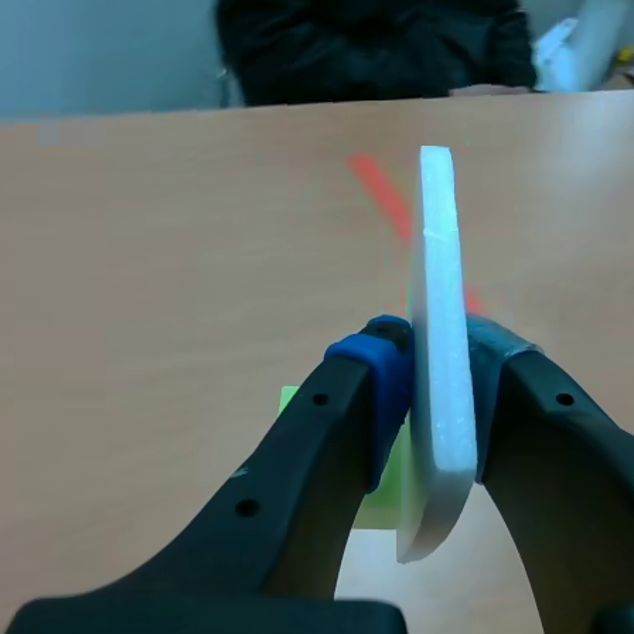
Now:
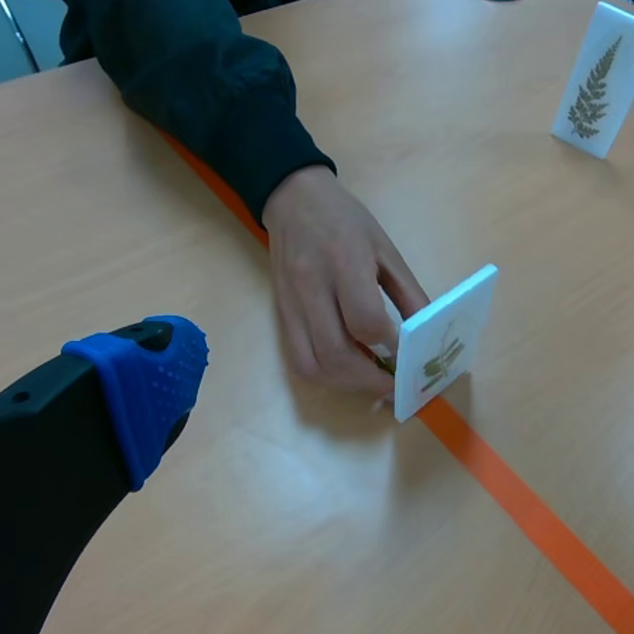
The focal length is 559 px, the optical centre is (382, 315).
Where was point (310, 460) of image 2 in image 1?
out of view
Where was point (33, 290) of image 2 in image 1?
[203, 353]
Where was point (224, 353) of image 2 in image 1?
hidden
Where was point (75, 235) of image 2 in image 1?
[264, 295]
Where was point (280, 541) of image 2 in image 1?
out of view
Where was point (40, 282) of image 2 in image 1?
[213, 344]
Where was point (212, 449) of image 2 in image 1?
out of view
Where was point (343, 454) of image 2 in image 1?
out of view
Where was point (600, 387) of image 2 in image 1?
out of view
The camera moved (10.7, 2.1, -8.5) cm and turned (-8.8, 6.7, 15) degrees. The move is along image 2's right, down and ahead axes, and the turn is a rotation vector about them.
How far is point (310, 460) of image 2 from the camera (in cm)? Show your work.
In image 1: out of view, so can't triangulate
Depth by eye ≈ 30.6 cm
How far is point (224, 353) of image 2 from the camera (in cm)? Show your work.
In image 1: hidden, so can't triangulate
Depth by eye ≈ 34.4 cm
